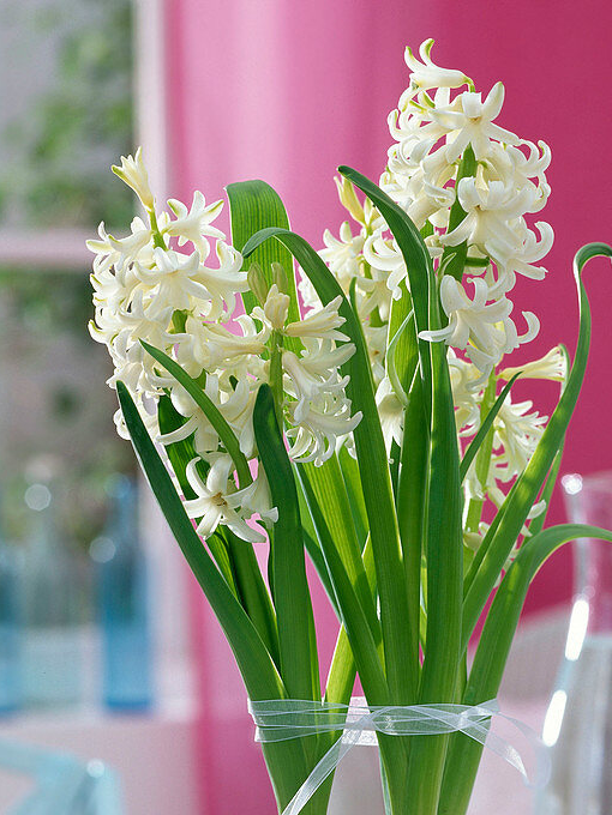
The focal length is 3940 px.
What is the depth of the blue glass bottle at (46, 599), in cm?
578.2
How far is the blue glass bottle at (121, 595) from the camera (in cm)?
560.2
